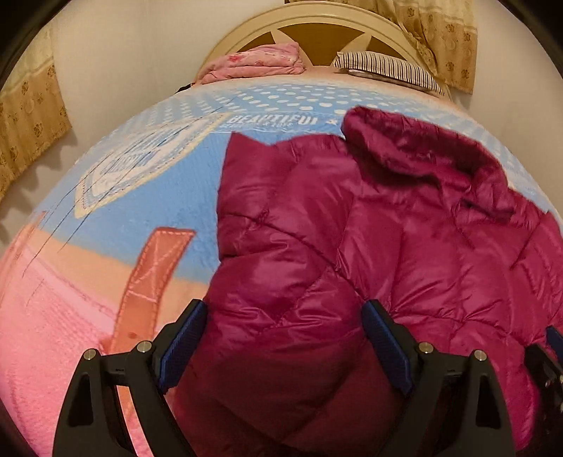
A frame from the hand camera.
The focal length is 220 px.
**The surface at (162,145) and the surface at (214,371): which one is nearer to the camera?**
surface at (214,371)

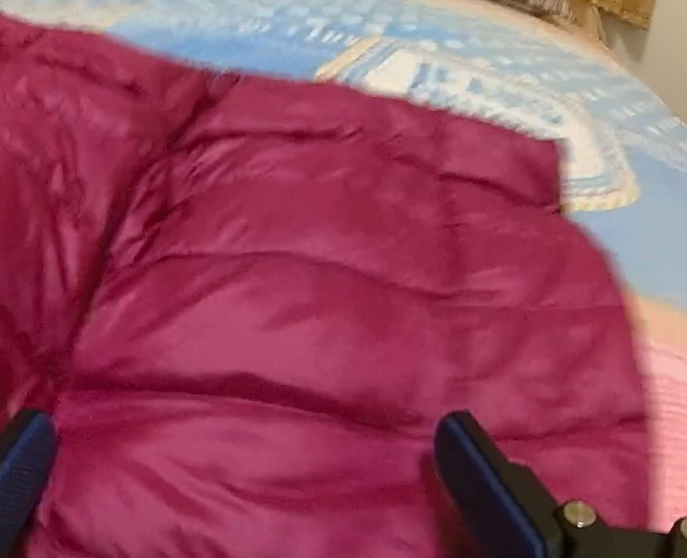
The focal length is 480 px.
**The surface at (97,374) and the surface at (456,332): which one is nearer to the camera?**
surface at (97,374)

